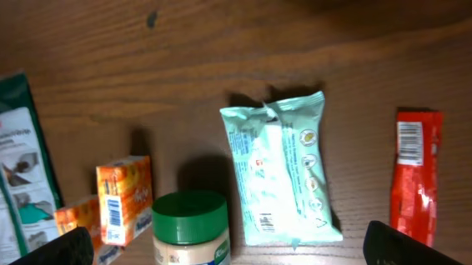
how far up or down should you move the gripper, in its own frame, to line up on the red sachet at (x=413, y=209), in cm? 6 cm down.
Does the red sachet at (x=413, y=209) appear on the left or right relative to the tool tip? Right.
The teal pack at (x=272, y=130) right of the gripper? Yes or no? Yes.
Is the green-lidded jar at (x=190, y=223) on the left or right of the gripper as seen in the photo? Left.
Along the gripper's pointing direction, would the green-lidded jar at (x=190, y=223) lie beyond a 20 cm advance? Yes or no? No.
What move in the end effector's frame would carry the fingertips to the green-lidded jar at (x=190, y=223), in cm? 3 cm to the left, 7 cm down, 9 cm forward.
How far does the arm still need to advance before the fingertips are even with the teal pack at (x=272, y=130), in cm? 13 cm.
